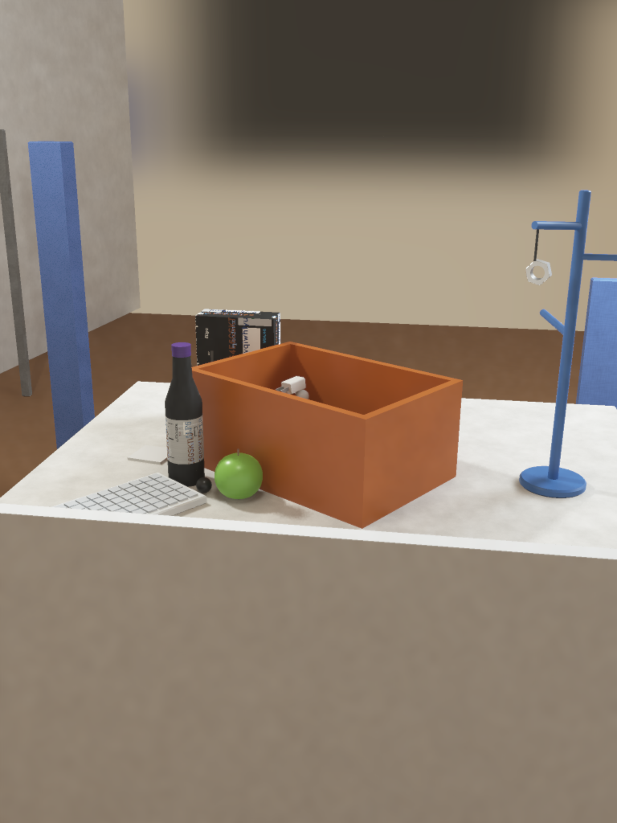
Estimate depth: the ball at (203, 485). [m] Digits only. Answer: 1.32
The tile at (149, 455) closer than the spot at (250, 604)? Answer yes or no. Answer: No
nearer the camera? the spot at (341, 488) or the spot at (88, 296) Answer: spot at (341, 488)
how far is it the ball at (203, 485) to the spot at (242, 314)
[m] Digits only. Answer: 0.41
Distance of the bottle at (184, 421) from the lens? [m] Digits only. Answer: 1.32
